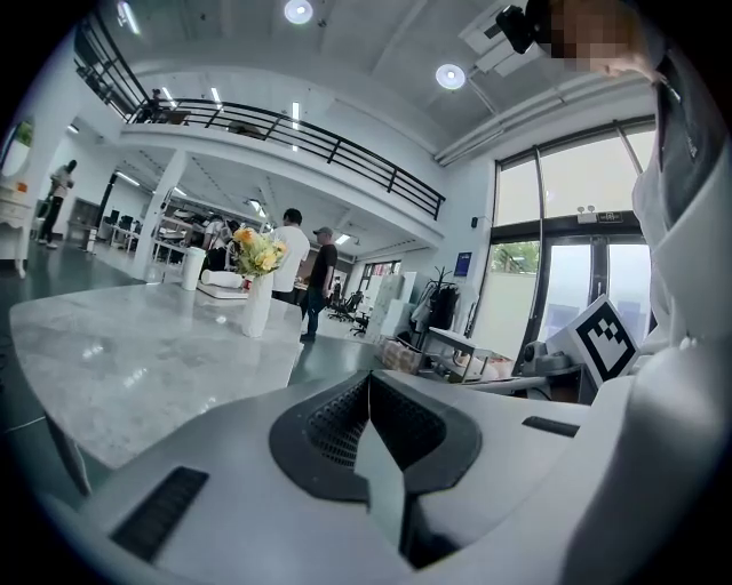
Which one is more distant from the lens: pixel (350, 341) or pixel (220, 288)? Answer: pixel (350, 341)
How far does pixel (276, 171) lie from the point of view of this shot? Round it. Answer: 8 feet
which of pixel (469, 266) and pixel (337, 216) does the camera see from farther away Answer: pixel (337, 216)
Verify: pixel (475, 223) has smaller depth from the camera than pixel (392, 286). Answer: yes
how far is it pixel (350, 341) to pixel (220, 288)
Round it. Answer: 10 feet
